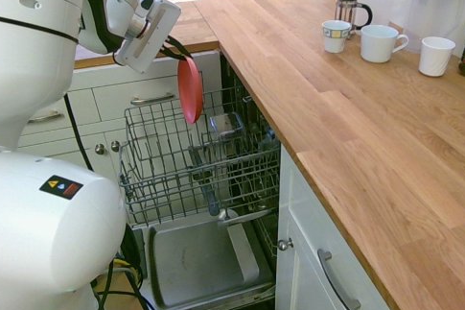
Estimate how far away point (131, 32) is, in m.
0.891
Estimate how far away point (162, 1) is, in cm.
92.2
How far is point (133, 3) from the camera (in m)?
0.786
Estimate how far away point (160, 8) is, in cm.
93.3
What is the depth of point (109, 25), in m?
0.743
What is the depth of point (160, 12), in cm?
93.9
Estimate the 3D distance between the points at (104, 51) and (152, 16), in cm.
19.9
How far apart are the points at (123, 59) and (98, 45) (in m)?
0.175
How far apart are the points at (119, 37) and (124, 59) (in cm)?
16.2
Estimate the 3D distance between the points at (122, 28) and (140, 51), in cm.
17.2
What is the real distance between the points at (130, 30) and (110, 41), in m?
0.147
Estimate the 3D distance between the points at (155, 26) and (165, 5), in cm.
5.8
